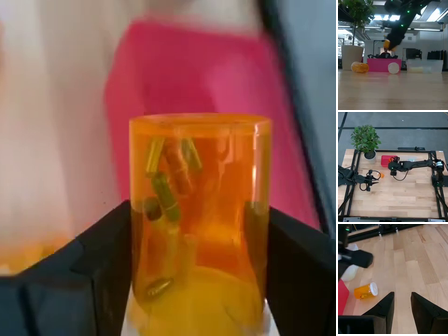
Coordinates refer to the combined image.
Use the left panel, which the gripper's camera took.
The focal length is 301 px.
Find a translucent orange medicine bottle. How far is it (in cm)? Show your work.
Location: (201, 205)
Endpoints: (132, 223), (267, 225)
Size in pixels = sqrt((267 - 132)^2 + (225 - 223)^2) = 135 px
Physical size: about 4.0 cm
Depth = focal length * physical size / size in pixels = 301 * 4.0 / 135 = 8.9 cm
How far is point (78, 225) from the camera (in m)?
0.209
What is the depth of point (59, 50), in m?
0.221
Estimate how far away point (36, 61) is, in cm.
21.2
